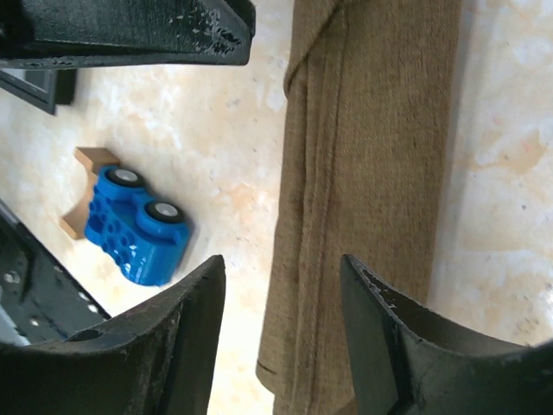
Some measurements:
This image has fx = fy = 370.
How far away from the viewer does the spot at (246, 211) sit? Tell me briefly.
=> The spot at (246, 211) sits about 25.0 centimeters away.
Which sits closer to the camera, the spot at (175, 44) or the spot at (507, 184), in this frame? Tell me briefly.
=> The spot at (175, 44), it seems.
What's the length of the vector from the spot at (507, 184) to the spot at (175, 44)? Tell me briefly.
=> That's roughly 15.3 centimeters.
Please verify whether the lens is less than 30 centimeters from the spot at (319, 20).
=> Yes.
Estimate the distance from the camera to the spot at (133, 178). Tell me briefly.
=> Maybe 28.9 centimeters.
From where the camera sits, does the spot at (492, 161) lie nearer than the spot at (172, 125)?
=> Yes.
